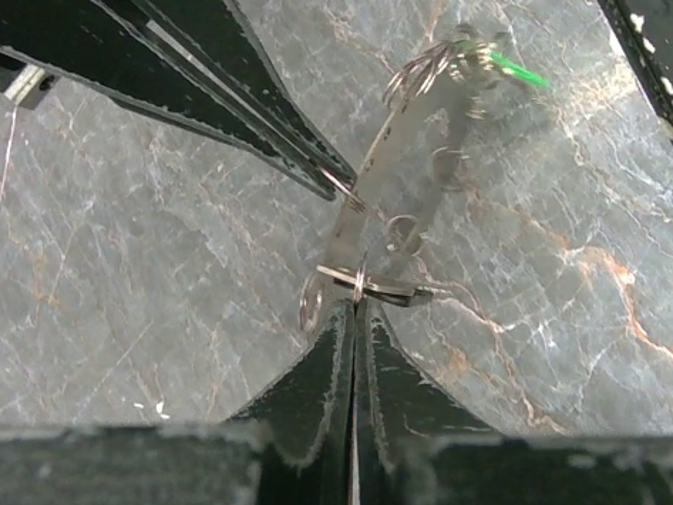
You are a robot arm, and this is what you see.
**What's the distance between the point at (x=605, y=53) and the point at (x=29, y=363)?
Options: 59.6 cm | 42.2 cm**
42.2 cm

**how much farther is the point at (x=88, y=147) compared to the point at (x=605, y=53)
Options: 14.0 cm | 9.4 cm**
14.0 cm

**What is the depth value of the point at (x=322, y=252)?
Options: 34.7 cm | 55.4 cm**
34.7 cm

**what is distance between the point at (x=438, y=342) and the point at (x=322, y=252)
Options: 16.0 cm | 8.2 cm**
8.2 cm

